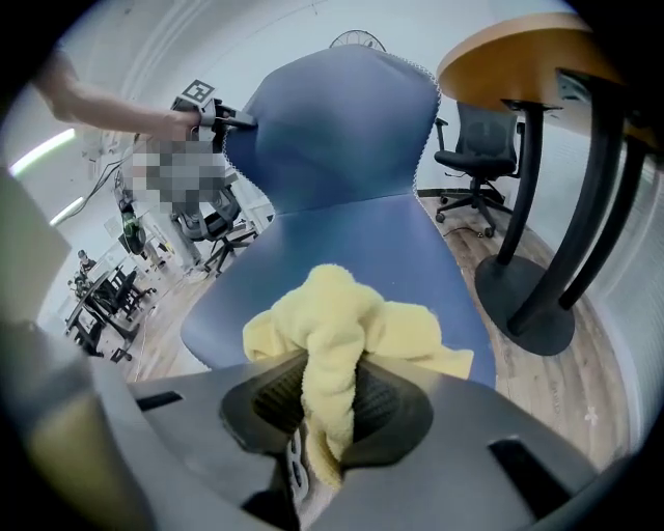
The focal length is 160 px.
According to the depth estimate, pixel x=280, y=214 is 41.5 centimeters from the camera.
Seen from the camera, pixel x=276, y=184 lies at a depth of 35.1 centimeters.
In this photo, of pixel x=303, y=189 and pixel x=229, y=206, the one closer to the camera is pixel x=303, y=189.
